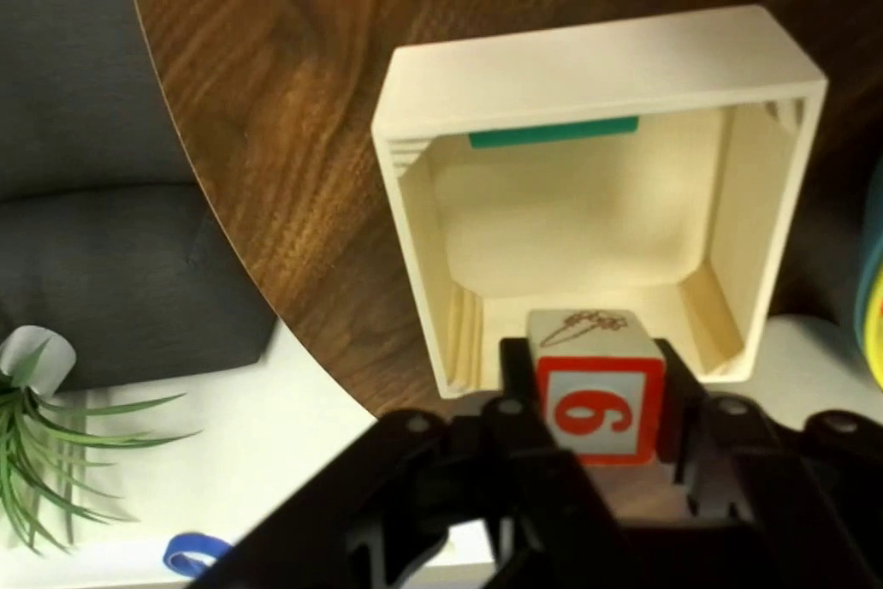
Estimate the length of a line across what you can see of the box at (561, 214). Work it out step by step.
True size ≈ 13.3 cm
Opposite edges: (397, 235), (800, 186)
Apparent size = √((800 - 397)² + (235 - 186)²) = 406 px
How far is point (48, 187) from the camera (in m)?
1.073
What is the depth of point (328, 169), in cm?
27.3
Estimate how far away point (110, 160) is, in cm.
103.1
